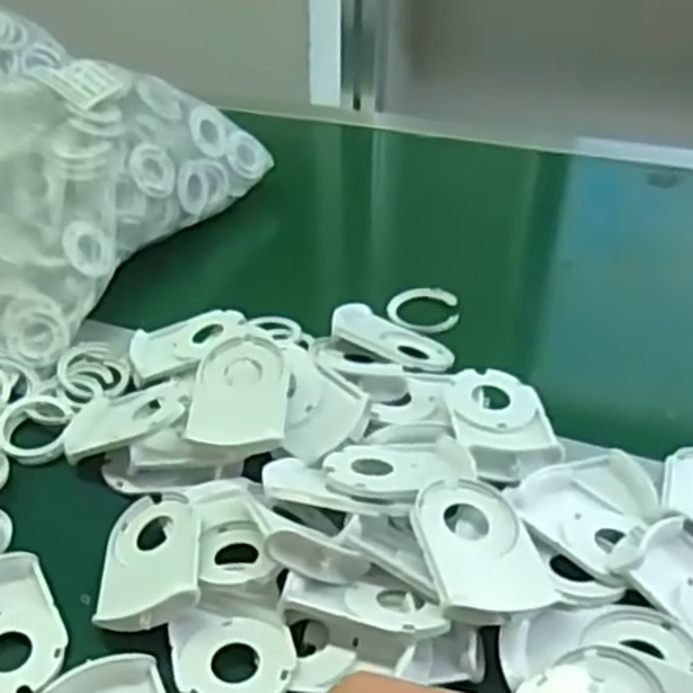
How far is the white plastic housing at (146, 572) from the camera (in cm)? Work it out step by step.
Opposite edges: (145, 497), (145, 630)
Physical span ≈ 7.0 cm
Apparent span = 630 - 497 = 133 px
Focal length ≈ 880 px
Distance = focal length · physical span / apparent span = 880 · 7.0 / 133 = 46.3 cm
